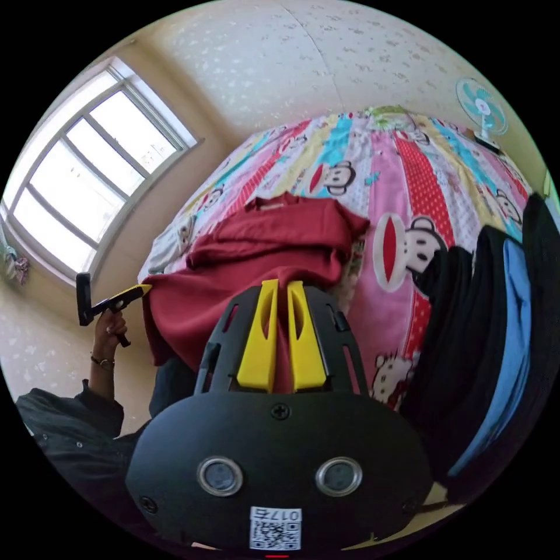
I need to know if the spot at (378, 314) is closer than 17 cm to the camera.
no
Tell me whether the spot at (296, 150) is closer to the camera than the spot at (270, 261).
no
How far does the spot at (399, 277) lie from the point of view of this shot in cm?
approx. 27.0 cm
